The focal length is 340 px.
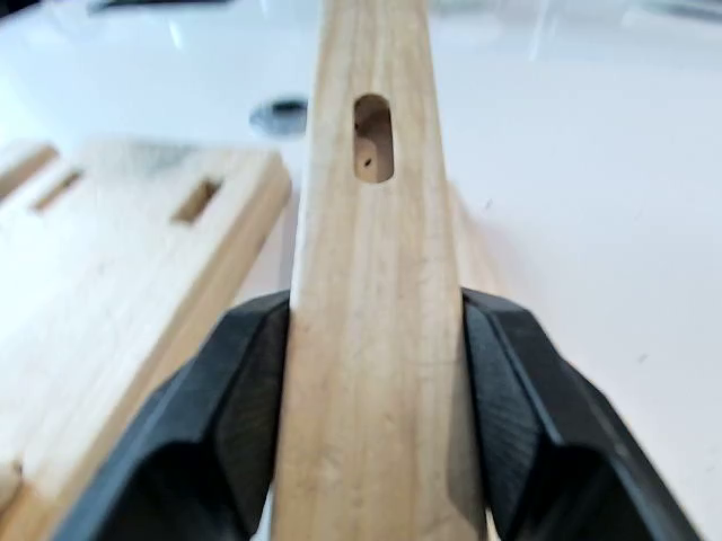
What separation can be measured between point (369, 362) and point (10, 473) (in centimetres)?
11.3

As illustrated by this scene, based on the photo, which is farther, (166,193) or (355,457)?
(166,193)

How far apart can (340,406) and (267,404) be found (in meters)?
0.01

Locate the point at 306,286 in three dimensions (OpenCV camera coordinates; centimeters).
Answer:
(-1.5, 0.0, 8.6)

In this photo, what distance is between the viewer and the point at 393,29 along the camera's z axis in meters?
0.12

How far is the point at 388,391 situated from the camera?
74mm

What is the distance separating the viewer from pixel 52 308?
136mm

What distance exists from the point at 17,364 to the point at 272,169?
0.14 metres

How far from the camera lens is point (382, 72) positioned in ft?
0.38

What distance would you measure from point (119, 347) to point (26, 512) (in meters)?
0.05

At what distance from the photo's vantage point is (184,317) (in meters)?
0.13

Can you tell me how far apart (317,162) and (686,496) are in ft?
0.51

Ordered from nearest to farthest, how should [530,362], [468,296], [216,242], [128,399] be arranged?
[530,362]
[468,296]
[128,399]
[216,242]

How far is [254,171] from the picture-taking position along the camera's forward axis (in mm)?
186

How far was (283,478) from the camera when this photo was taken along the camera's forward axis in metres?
0.07

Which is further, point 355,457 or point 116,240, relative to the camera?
point 116,240

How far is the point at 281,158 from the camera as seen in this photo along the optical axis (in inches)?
7.70

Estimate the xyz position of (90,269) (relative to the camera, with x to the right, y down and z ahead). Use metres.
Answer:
(-0.119, -0.007, 0.147)

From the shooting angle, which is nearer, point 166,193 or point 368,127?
point 368,127

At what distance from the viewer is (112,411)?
0.359ft

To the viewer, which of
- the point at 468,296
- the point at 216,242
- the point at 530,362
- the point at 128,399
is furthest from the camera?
the point at 216,242

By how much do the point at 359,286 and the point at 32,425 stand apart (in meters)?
0.12

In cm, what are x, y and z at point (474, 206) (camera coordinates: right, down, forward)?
(6.1, -4.6, 19.6)
